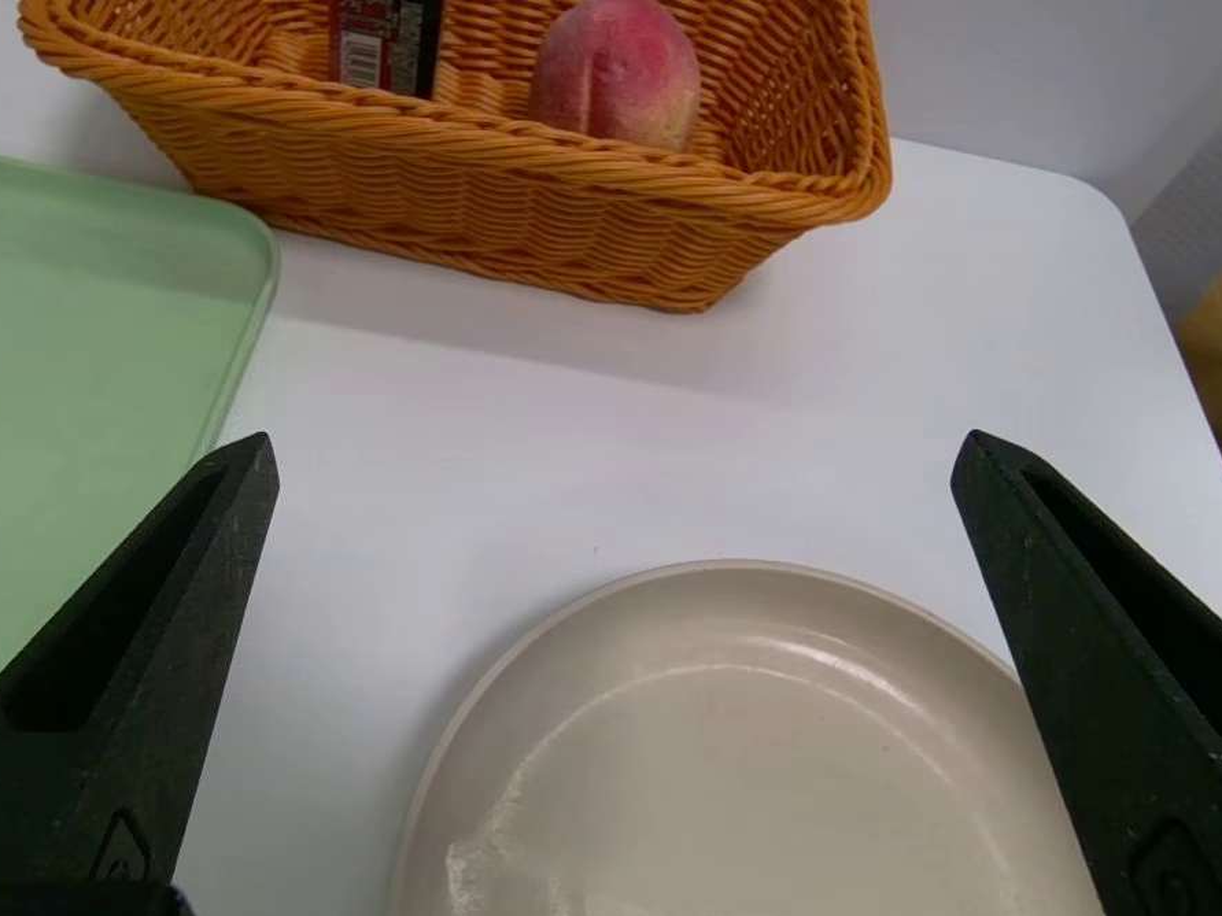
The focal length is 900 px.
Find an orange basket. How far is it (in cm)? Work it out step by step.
Location: (427, 180)
Edges: (168, 155), (889, 155)
Span in pixels = 889 - 168 = 721 px
Real span: about 26.4 cm
Distance from the camera = focal length * real span / span in pixels = 900 * 26.4 / 721 = 33.0 cm
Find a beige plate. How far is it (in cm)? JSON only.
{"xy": [738, 790], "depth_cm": 26.0}
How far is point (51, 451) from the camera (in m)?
0.294
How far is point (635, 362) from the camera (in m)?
0.364
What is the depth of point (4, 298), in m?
0.328
